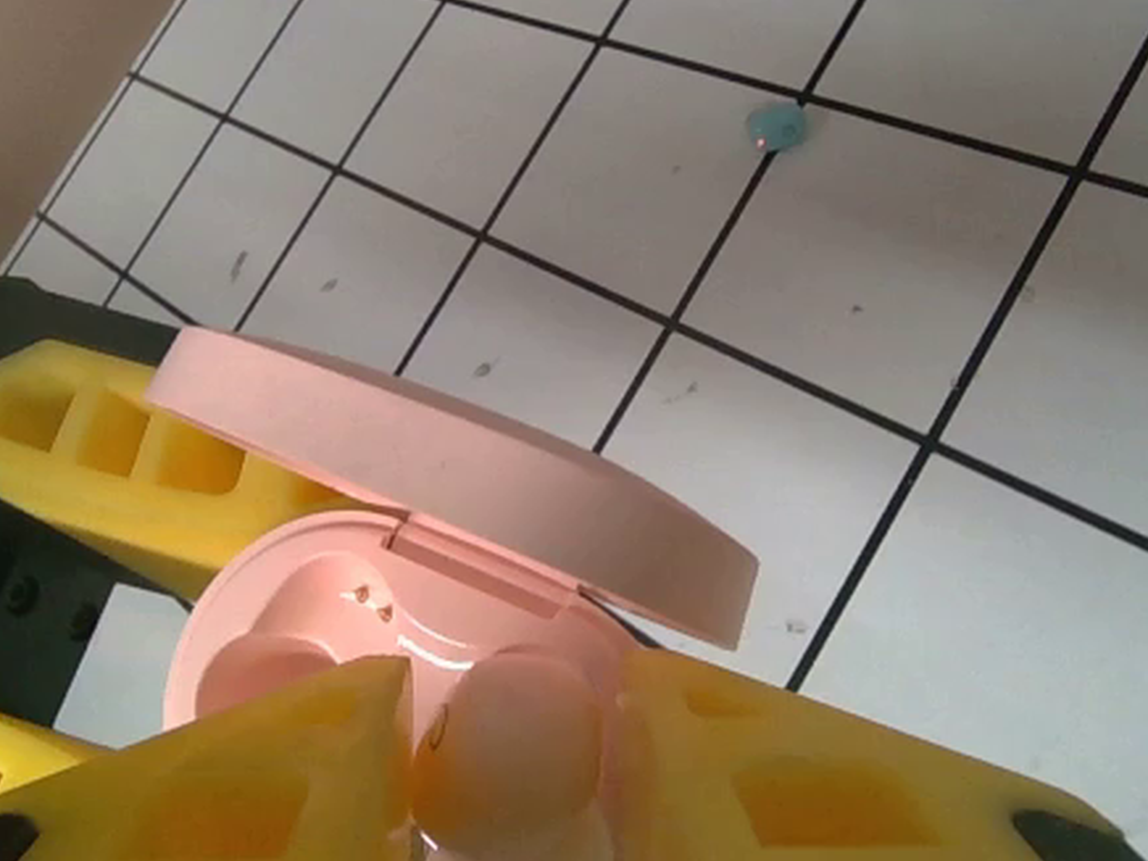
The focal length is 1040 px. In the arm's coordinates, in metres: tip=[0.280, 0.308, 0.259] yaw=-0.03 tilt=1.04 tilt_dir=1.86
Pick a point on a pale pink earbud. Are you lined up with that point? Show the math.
Pale pink earbud: pixel (512, 735)
Spot straight below the gripper: (520, 708)
Offset right in the image ≈ 0.000 m
Offset up in the image ≈ -0.003 m
Image right, in the arm's axes = (cos(yaw), sin(yaw)) = (cos(-0.03), sin(-0.03)) = (1.000, -0.030)
Image up, in the arm's axes = (-sin(yaw), cos(yaw)) = (0.030, 1.000)
Move = offset right × image right + offset up × image up = 0.000 × (1.000, -0.030) + (-0.003) × (0.030, 1.000) = (0.000, -0.003) m
New position = tip + move = (0.280, 0.308) + (0.000, -0.003) = (0.280, 0.305) m
Length of the move = √(0.000² + (-0.003)²) = 0.003 m
Lined up (within 0.02 m)? 0.003 < 0.02, so yes
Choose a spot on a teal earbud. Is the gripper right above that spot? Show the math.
Teal earbud: pixel (780, 127)
Spot straight below the gripper: (520, 708)
Offset right in the image ≈ -0.007 m (as if seen from straight overhead; perspective puts the point's pixel right of the landing spot)
Offset up in the image ≈ 0.226 m
Image right, in the arm's axes = (cos(yaw), sin(yaw)) = (cos(-0.03), sin(-0.03)) = (1.000, -0.030)
Image up, in the arm's axes = (-sin(yaw), cos(yaw)) = (0.030, 1.000)
Move = offset right × image right + offset up × image up = -0.007 × (1.000, -0.030) + 0.226 × (0.030, 1.000) = (0.000, 0.226) m
New position = tip + move = (0.280, 0.308) + (0.000, 0.226) = (0.280, 0.534) m
Length of the move = √(0.000² + 0.226²) = 0.226 m
Lined up (within 0.02 m)? 0.226 ≥ 0.02, so no
